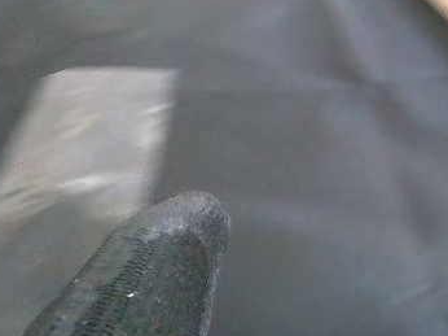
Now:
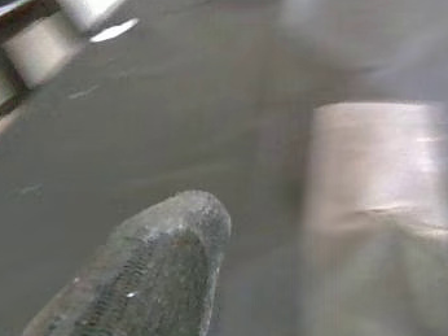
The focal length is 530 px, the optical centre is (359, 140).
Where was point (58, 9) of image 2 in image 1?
out of view
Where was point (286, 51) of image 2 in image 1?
[44, 11]
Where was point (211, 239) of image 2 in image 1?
on the gripper
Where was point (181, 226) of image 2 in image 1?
on the gripper
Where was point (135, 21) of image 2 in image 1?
out of view
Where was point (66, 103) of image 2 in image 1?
out of view
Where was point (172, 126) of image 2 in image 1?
out of view
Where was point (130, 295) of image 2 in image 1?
on the gripper
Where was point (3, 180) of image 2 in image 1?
out of view
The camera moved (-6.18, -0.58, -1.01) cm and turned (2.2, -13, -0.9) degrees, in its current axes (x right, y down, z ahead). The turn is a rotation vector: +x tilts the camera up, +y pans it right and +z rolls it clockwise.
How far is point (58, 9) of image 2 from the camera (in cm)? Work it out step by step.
Match in image 1: out of view, so can't triangulate
Estimated depth ≈ 84.5 cm
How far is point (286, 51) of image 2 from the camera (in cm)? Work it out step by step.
Match in image 1: (44, 11)
Lens distortion: small
With the camera's turn undone = (44, 11) rotated by (-2.2, 13, 0.9) degrees = (193, 40)
Shift in x = 193 - 286 = -93 px
Pixels from centre = 193 - 359 = -166 px
Depth = (focal length * move right - pixels from centre * move ahead) / shift = (530 * (-6.18) - (-166) * (-1.01)) / (-93) = (-3275.4 - 167.66) / (-93) = -3443.06 / (-93) = 37.0 cm
